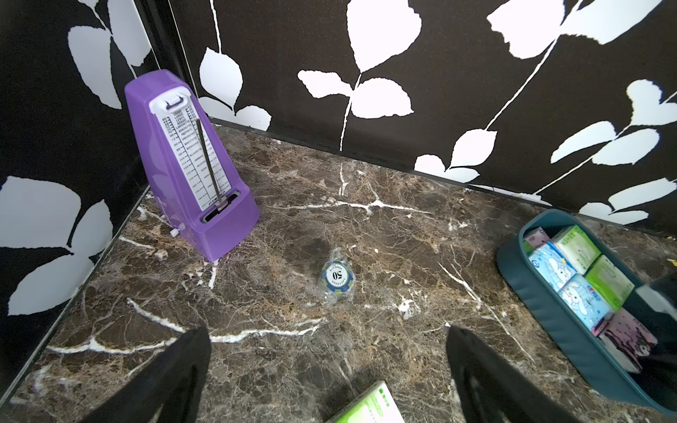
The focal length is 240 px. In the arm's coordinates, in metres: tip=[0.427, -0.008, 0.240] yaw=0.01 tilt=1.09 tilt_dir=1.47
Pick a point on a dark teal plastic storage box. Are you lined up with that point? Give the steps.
Dark teal plastic storage box: at (581, 347)
Where the gripper would land if it went straight down: (295, 368)
Error right in the picture ≈ 0.366 m
Error up in the picture ≈ 0.021 m
Picture right, in the arm's axes = (cos(yaw), sin(yaw)) = (cos(0.01), sin(0.01)) = (1.000, 0.010)
Picture up, in the arm's axes = (-sin(yaw), cos(yaw)) = (-0.010, 1.000)
Move = error right · picture right + error up · picture up = 0.366 · (1.000, 0.010) + 0.021 · (-0.010, 1.000) = (0.366, 0.025) m
Target = tip + move = (0.427, -0.008) + (0.366, 0.025) = (0.793, 0.017) m
Length of the move = √(0.366² + 0.025²) = 0.367 m
Lined up (within 0.02 m)? 0.367 ≥ 0.02, so no
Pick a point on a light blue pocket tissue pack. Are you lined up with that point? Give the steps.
Light blue pocket tissue pack: at (551, 265)
Where the gripper would land if it went straight down: (295, 368)
Error right in the picture ≈ 0.361 m
Error up in the picture ≈ 0.119 m
Picture right, in the arm's axes = (cos(yaw), sin(yaw)) = (cos(0.01), sin(0.01)) = (1.000, 0.010)
Picture up, in the arm's axes = (-sin(yaw), cos(yaw)) = (-0.010, 1.000)
Move = error right · picture right + error up · picture up = 0.361 · (1.000, 0.010) + 0.119 · (-0.010, 1.000) = (0.360, 0.123) m
Target = tip + move = (0.427, -0.008) + (0.360, 0.123) = (0.787, 0.115) m
Length of the move = √(0.360² + 0.123²) = 0.380 m
Lined up (within 0.02 m)? 0.380 ≥ 0.02, so no
